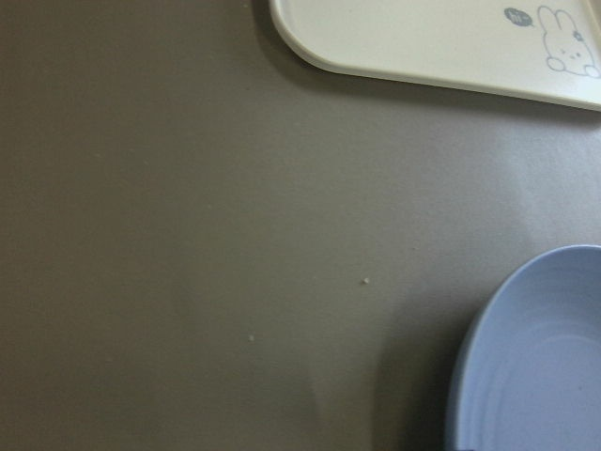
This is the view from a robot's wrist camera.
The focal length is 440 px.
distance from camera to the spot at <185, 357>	17 cm.
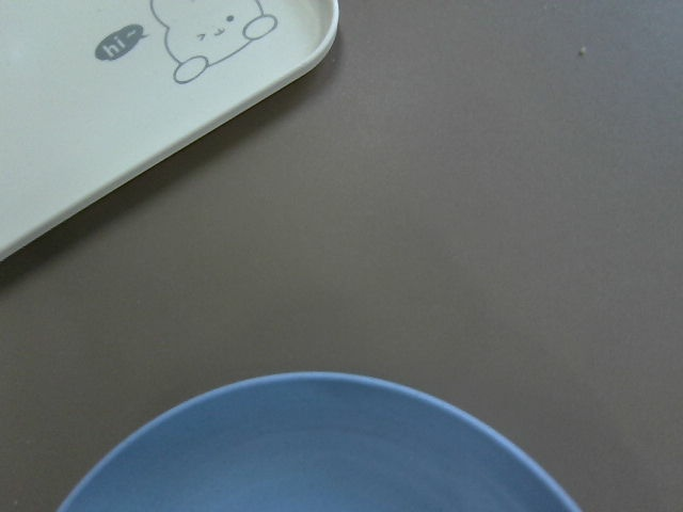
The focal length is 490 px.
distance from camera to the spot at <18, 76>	26 cm.
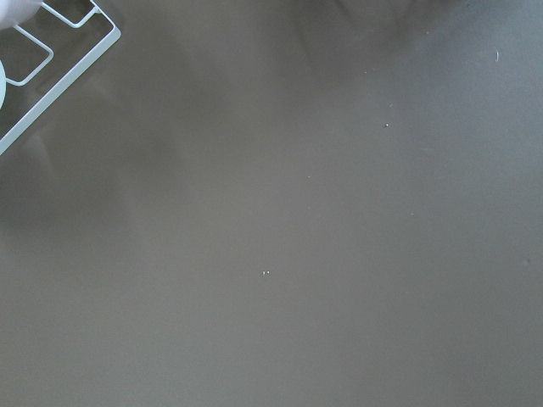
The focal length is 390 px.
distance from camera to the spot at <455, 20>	35 cm.
